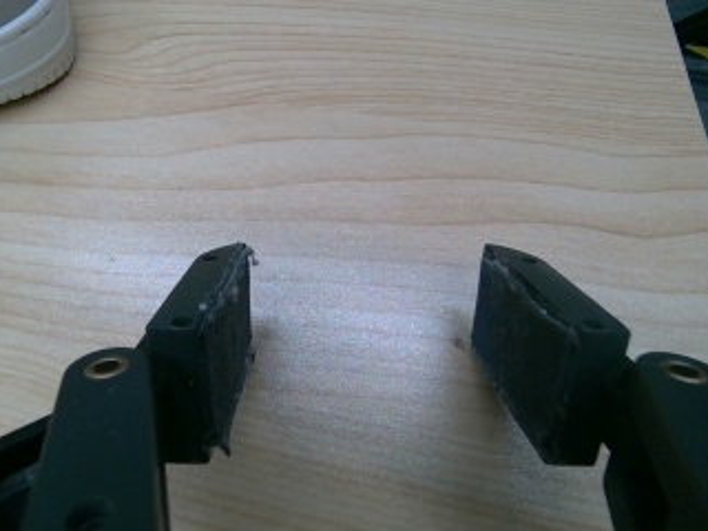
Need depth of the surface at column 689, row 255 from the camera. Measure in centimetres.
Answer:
12.6 cm
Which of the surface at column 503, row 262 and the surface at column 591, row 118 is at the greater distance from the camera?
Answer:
The surface at column 591, row 118
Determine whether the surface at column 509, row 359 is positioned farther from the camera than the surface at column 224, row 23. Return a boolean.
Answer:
False
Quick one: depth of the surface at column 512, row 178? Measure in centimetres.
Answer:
13.6 cm
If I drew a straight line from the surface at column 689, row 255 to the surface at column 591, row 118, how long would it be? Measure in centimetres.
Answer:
5.0 cm
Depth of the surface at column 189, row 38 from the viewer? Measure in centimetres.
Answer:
16.1 cm
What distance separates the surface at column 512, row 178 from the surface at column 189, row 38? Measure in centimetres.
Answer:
11.6 cm
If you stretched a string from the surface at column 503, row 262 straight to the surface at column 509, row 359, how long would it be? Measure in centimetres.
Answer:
1.7 cm
